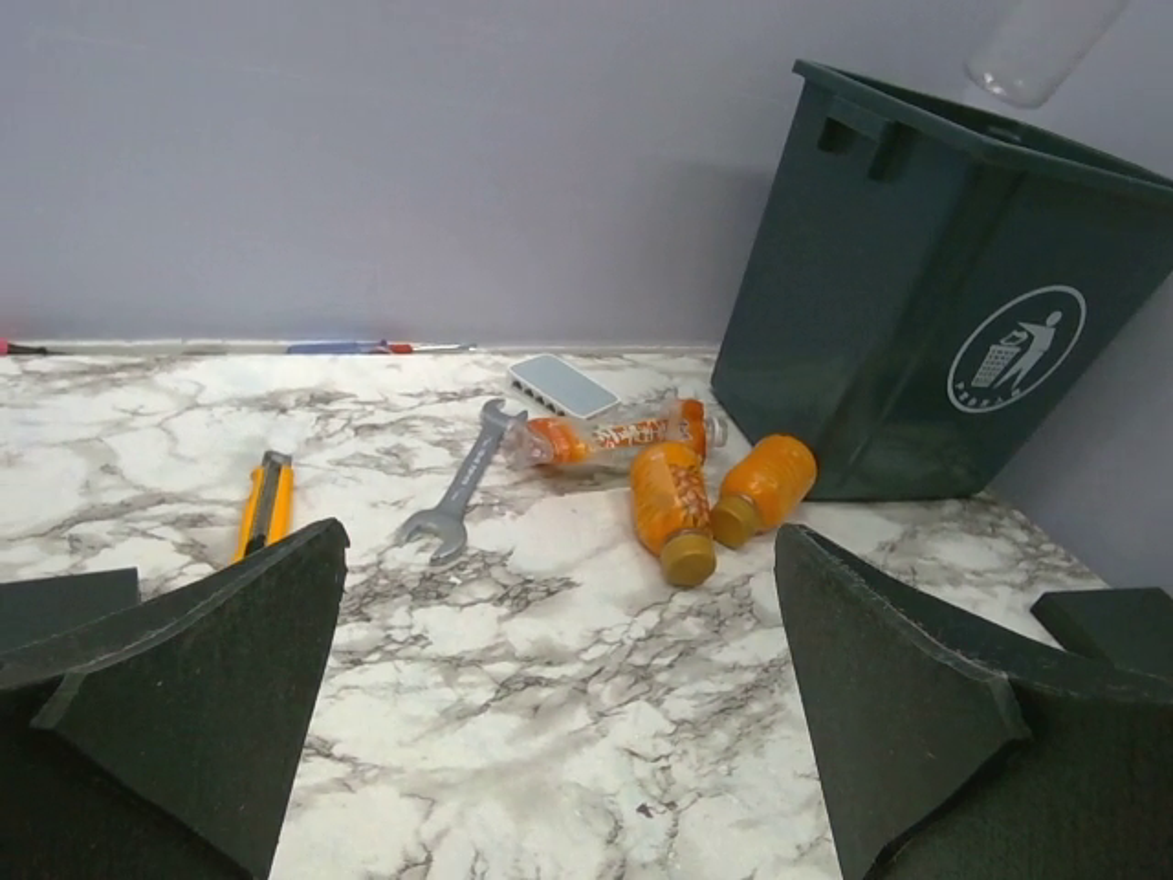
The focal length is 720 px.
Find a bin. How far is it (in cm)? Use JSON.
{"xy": [950, 257], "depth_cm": 53.1}
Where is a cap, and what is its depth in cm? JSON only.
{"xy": [690, 554], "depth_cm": 53.3}
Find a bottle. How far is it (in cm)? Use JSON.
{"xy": [669, 503], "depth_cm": 55.5}
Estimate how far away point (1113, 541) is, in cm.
74.0
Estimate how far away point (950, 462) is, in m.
0.71
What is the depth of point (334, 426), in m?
0.61
